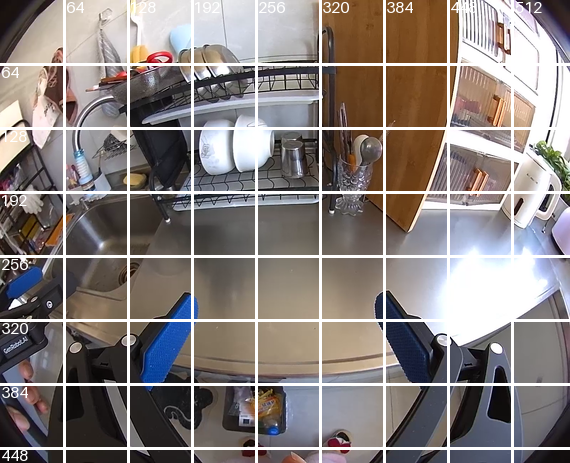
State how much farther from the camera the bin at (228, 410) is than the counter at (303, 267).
151 millimeters
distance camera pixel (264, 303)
346 millimeters
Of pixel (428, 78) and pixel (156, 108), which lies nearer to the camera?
Pixel (428, 78)
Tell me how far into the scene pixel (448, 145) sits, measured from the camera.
353 millimeters
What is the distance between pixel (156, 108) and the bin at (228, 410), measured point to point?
904 millimeters
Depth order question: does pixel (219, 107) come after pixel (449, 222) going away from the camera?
No
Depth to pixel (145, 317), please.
328 millimeters
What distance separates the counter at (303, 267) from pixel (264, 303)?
97 millimeters
